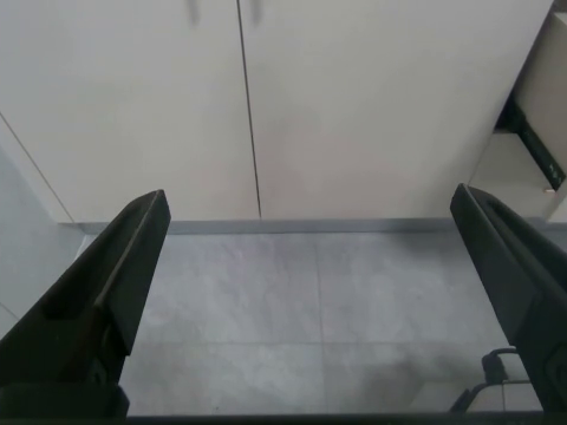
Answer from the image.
[request] Could you estimate how far the spot at pixel (150, 403) is from the camera? No need to be exact.
[reply] approx. 69 cm
[request] Could you estimate how far the spot at pixel (444, 168) is from the camera? No need to be exact.
[reply] approx. 70 cm
[request] Could you estimate how far the spot at pixel (139, 129) is from the camera? No need to be exact.
[reply] approx. 63 cm
[request] Could you estimate how far the spot at pixel (449, 184) is from the camera? No need to be exact.
[reply] approx. 74 cm
[request] Could you estimate how far the spot at pixel (196, 309) is from the camera? No need to be exact.
[reply] approx. 82 cm
[request] Could you estimate how far the spot at pixel (7, 265) is from the camera? No need to be exact.
[reply] approx. 69 cm
[request] What's the camera's distance to the spot at pixel (330, 383)? No need to be exact.
[reply] approx. 70 cm
[request] Checking: how far is the spot at pixel (196, 309) from the spot at pixel (139, 129)? No need to be exact.
[reply] approx. 40 cm
